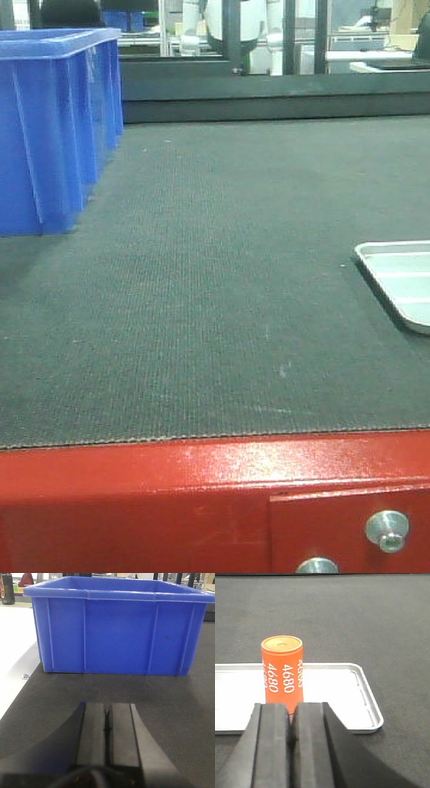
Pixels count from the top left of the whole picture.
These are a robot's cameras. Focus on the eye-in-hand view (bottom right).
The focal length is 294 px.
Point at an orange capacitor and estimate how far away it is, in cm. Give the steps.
Pixel: (281, 669)
Edges: (264, 675), (301, 675)
Span in the image = 301 - 264 = 37 px
Physical span ≈ 4.0 cm
Depth = focal length * physical span / span in the image = 294 * 4.0 / 37 = 31.8 cm
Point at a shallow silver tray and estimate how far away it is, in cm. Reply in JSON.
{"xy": [217, 706], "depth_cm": 35.5}
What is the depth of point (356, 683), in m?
0.392
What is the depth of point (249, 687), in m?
0.389
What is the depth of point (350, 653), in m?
0.474
